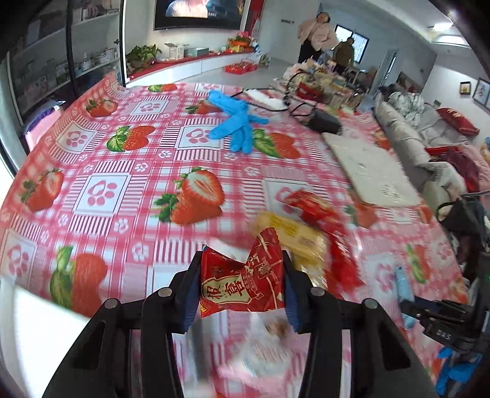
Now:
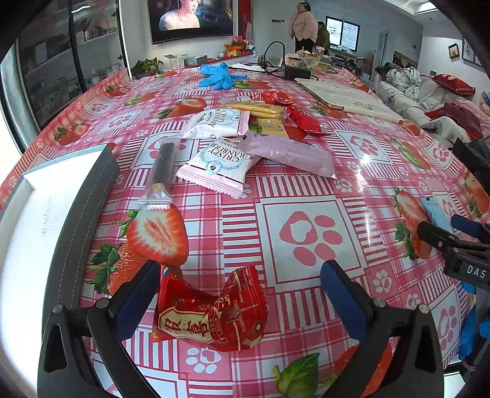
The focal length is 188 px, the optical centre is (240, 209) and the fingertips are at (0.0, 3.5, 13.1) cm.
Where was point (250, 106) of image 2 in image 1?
[292, 243]
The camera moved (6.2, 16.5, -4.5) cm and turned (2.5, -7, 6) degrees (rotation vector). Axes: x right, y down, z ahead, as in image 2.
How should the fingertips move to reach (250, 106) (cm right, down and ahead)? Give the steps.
In image 1: (292, 243)
Lens distortion: too large to triangulate
Depth by eye ≈ 21.6 cm
Right of the camera ≈ 1.2 cm
Down from the camera ≈ -13.2 cm
Offset = (right, down, depth) - fingertips = (1.2, -13.2, 21.6) - (0.0, 3.5, 13.1) = (1.2, -16.7, 8.5) cm
Is that point where the fingertips would close? no
